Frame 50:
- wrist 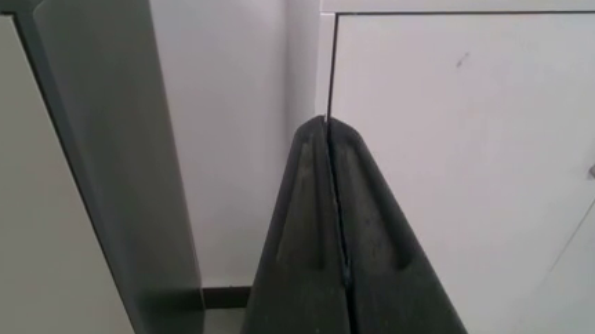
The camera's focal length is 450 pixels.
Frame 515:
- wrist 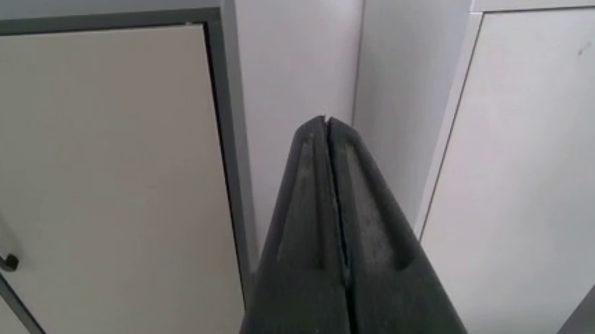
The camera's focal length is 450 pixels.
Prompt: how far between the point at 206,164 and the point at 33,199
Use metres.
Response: about 0.107 m

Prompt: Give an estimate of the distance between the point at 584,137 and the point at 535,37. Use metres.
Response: about 0.086 m

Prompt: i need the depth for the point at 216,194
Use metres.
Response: about 0.277 m

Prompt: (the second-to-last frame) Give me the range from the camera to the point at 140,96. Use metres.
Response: about 0.325 m

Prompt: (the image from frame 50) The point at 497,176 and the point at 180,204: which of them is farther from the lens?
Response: the point at 180,204

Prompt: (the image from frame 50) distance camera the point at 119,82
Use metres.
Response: about 0.274 m

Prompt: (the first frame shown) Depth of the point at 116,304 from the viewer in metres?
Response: about 0.311 m

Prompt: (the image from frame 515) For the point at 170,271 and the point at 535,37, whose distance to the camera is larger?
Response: the point at 170,271

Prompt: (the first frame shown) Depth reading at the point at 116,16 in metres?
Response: about 0.268 m

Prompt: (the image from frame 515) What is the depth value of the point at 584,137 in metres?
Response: about 0.268 m

